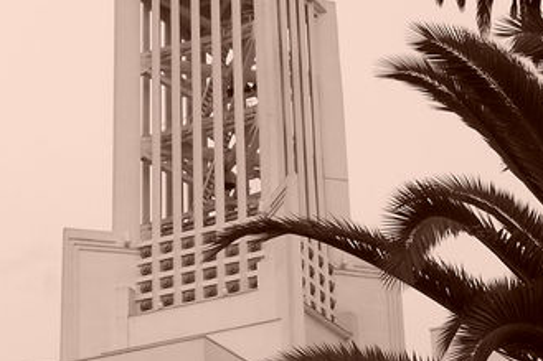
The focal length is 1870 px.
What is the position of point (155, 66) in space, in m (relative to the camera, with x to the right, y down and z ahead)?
(-4.11, -4.05, 66.24)

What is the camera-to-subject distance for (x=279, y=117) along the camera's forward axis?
2489 inches

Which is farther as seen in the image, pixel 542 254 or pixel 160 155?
pixel 160 155

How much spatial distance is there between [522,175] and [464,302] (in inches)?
43.5

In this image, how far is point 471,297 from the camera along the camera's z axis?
14.8 m

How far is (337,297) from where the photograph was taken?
212ft

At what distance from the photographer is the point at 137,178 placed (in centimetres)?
6491

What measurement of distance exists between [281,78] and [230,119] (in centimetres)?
227

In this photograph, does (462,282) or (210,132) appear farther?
(210,132)

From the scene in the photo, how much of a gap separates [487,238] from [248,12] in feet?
172

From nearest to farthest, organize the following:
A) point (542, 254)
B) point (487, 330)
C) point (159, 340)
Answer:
point (487, 330) → point (542, 254) → point (159, 340)

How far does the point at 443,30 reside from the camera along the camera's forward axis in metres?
14.8

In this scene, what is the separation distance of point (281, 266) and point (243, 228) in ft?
149

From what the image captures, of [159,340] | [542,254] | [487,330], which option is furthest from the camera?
[159,340]

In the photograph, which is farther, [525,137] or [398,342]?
[398,342]

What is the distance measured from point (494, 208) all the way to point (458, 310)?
117 cm

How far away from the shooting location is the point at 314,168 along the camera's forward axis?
65.4 metres

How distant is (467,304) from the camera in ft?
48.7

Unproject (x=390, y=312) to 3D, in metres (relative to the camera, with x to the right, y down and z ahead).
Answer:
(4.06, 4.52, 64.15)

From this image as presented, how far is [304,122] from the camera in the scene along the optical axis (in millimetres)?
65959

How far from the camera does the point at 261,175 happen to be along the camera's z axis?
62192 mm

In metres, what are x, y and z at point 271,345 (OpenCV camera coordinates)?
(0.00, 5.29, 59.87)

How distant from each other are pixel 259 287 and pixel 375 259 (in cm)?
4658
